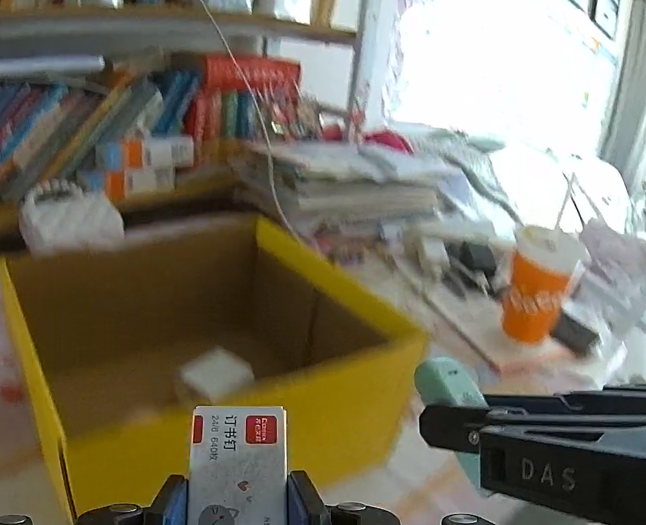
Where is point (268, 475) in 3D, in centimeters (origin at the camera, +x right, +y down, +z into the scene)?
(-1.5, 6.1, 13.8)

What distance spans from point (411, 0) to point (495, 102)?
692mm

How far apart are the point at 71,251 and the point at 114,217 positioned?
28.1 centimetres

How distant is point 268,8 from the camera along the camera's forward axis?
746mm

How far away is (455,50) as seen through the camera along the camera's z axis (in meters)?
1.64

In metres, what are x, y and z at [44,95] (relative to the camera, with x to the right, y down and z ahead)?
(-0.382, -0.260, 0.636)

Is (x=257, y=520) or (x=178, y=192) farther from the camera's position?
(x=178, y=192)

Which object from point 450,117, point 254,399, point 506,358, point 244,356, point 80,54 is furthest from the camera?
point 450,117

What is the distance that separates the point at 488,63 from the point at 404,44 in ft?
1.72

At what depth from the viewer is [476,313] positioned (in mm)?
639

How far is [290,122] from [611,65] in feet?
9.87

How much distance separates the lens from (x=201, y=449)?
0.14 metres

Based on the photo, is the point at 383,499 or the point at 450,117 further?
the point at 450,117

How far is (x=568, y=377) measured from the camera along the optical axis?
0.56 meters

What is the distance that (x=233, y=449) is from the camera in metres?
0.14

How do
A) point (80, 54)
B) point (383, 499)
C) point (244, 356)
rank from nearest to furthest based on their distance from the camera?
1. point (383, 499)
2. point (244, 356)
3. point (80, 54)

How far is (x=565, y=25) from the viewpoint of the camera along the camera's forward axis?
2183 millimetres

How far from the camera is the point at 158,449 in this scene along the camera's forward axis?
22.4 cm

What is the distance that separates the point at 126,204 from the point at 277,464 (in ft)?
2.20

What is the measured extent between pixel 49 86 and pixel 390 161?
0.51 metres

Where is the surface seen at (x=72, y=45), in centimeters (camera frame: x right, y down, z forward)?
(-38.4, -37.5, 71.7)

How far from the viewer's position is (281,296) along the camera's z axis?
1.534 feet

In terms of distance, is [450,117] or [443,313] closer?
[443,313]
